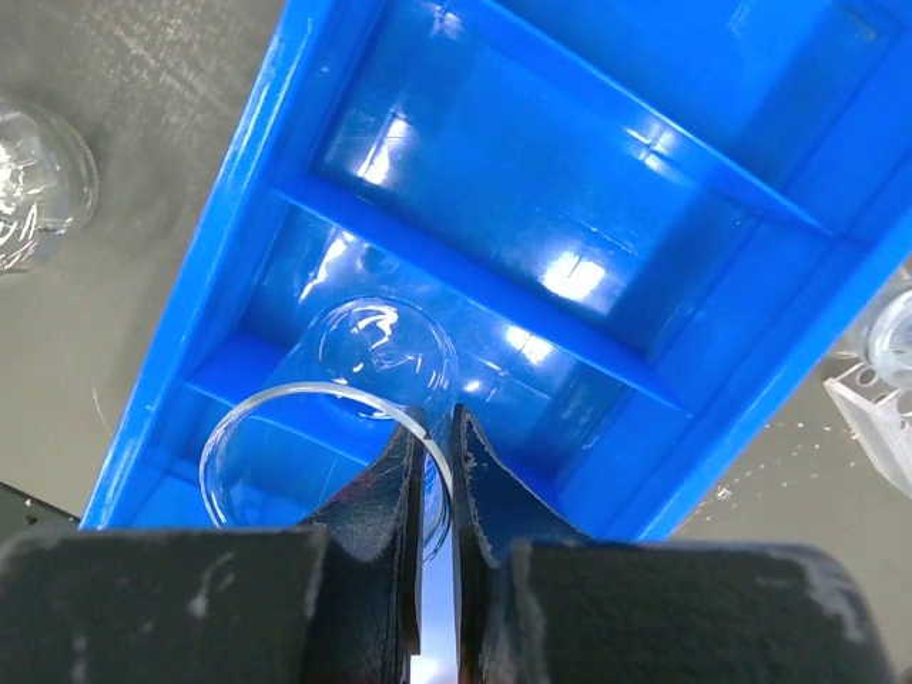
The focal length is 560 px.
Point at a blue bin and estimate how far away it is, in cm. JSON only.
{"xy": [641, 203], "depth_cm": 24.6}
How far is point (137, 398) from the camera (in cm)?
18.4
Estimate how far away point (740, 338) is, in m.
0.21
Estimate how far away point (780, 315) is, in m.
0.20
